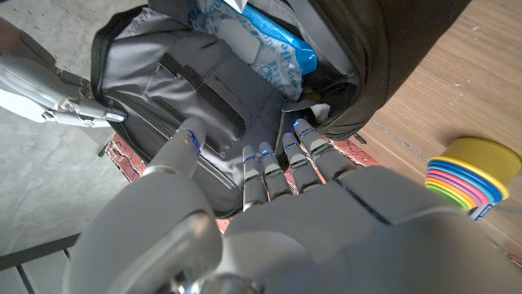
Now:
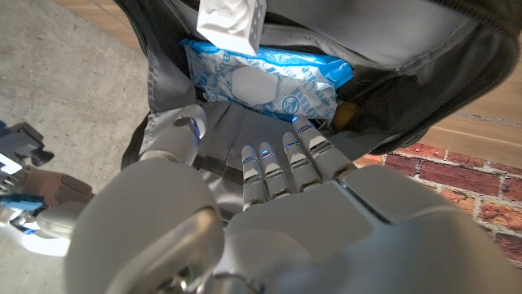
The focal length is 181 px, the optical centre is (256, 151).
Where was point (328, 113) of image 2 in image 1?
[294, 95]
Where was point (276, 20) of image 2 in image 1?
out of view
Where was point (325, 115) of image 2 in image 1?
[292, 95]
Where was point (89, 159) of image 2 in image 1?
[53, 51]
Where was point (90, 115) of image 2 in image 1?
[62, 0]
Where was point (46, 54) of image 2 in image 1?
out of view
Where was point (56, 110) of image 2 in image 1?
out of view
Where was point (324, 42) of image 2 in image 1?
[302, 27]
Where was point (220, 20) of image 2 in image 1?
out of view
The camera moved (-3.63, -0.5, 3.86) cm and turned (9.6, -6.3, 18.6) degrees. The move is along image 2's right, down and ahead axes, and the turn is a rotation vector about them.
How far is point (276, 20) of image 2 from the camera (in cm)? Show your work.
Match in image 1: out of view, so can't triangulate
Depth ≈ 20.8 cm
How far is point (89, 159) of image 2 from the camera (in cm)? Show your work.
Match in image 1: (53, 51)
Lens distortion: small, but non-square pixels can throw off triangulation
Depth ≈ 72.6 cm
